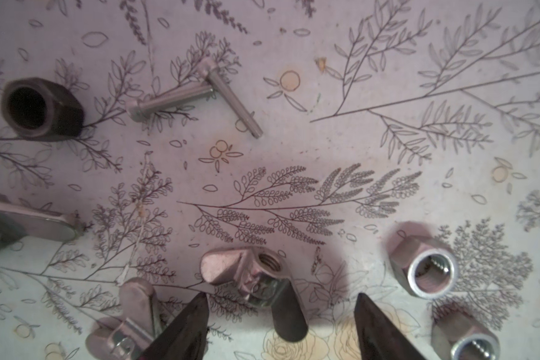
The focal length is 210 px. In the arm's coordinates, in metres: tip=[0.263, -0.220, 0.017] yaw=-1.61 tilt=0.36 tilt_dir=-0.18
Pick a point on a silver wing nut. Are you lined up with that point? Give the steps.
Silver wing nut: pixel (251, 273)
Spot straight below the gripper: (284, 300)
Gap right in the image ≈ -0.015 m
Gap up in the image ≈ 0.014 m
Image right, in the arm's axes = (cos(yaw), sin(yaw)) = (cos(-1.61), sin(-1.61)) = (-0.039, -0.999)
Image up, in the arm's axes = (-sin(yaw), cos(yaw)) = (0.999, -0.039)
Move = gap right · image right + gap up · image up = -0.015 · (-0.039, -0.999) + 0.014 · (0.999, -0.039) = (0.015, 0.014) m
Goal = tip + move = (0.263, -0.220) + (0.015, 0.014) = (0.278, -0.206) m
Distance to move = √(0.015² + 0.014²) = 0.021 m
Lined up (within 0.02 m)? 0.021 ≥ 0.02, so no
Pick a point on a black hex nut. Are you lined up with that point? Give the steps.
Black hex nut: pixel (43, 109)
Spot straight below the gripper: (284, 300)
Gap right in the image ≈ -0.094 m
Gap up in the image ≈ 0.080 m
Image right, in the arm's axes = (cos(yaw), sin(yaw)) = (cos(-1.61), sin(-1.61)) = (-0.039, -0.999)
Image up, in the arm's axes = (-sin(yaw), cos(yaw)) = (0.999, -0.039)
Move = gap right · image right + gap up · image up = -0.094 · (-0.039, -0.999) + 0.080 · (0.999, -0.039) = (0.084, 0.091) m
Goal = tip + move = (0.263, -0.220) + (0.084, 0.091) = (0.347, -0.129) m
Distance to move = √(0.084² + 0.091²) = 0.124 m
Lined up (within 0.02 m)? 0.124 ≥ 0.02, so no
